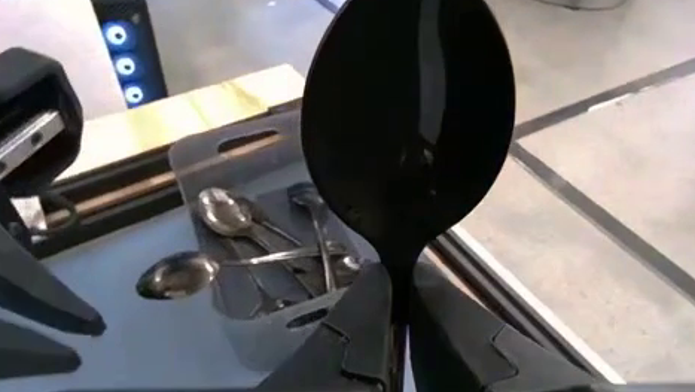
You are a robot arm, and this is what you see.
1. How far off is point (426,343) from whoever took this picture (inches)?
3.3
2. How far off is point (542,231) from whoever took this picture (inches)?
61.3
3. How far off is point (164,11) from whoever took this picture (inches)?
108.2
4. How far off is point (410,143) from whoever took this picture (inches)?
3.6
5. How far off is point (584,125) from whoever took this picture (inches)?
77.7
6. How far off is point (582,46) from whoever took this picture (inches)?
96.6
